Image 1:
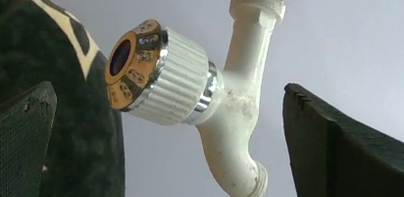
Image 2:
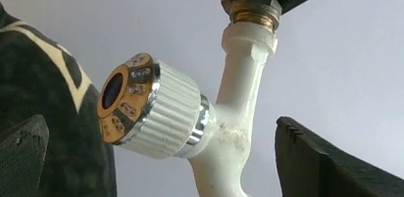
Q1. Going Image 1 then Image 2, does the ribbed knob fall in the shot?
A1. yes

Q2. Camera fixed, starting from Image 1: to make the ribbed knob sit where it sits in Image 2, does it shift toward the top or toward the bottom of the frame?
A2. toward the bottom

